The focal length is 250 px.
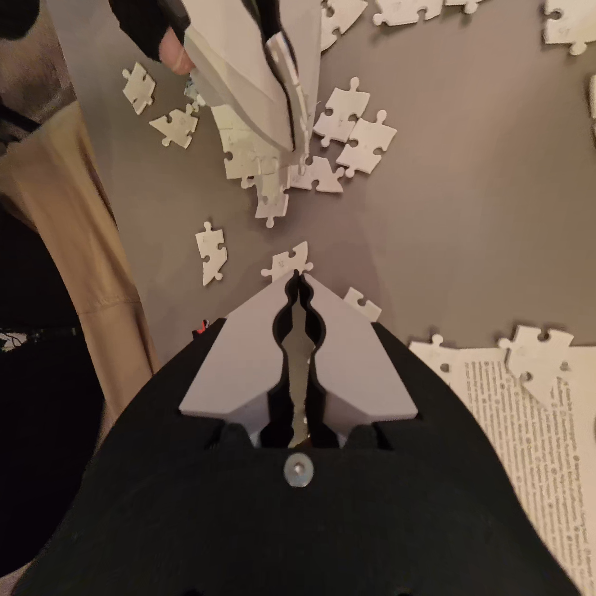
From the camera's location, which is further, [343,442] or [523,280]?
[523,280]

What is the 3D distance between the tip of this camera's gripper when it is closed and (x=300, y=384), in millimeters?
78

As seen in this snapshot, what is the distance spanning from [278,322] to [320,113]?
15.1 centimetres

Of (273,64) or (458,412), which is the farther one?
(273,64)

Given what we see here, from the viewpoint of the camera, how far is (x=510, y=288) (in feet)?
0.451

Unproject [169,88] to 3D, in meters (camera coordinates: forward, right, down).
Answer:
(0.199, -0.102, -0.167)

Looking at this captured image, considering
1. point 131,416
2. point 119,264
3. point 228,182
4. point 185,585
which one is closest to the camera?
point 185,585

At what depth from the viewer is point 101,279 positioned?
0.248 metres

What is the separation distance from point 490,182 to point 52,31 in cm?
211.8

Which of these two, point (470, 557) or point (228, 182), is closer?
point (470, 557)

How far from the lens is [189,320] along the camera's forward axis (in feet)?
0.655

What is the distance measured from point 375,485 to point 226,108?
18.6 cm

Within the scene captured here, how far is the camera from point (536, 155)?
133 mm

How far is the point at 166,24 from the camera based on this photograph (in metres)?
0.102

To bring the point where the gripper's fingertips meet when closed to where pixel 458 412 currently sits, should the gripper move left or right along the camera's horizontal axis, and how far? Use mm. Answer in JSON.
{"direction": "right", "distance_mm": 41}

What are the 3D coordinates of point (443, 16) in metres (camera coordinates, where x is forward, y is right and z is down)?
(0.144, 0.084, -0.162)

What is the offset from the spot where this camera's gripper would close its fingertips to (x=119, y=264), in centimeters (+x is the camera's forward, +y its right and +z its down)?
(10.2, -18.3, -2.0)

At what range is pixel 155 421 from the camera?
0.061m

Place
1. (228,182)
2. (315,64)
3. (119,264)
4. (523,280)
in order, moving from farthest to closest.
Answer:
(119,264), (228,182), (523,280), (315,64)

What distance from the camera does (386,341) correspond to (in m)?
0.087

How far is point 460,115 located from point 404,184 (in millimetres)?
46

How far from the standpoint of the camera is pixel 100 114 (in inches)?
8.71

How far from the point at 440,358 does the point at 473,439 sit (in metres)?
0.098

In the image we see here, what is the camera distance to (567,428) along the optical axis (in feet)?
0.428

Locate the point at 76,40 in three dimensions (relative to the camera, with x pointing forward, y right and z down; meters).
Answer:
(0.227, -0.201, -0.234)

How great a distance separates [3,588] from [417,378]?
36.5 centimetres

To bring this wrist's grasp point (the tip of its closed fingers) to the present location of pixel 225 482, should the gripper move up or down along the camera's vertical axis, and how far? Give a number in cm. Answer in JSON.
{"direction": "down", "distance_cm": 5.0}
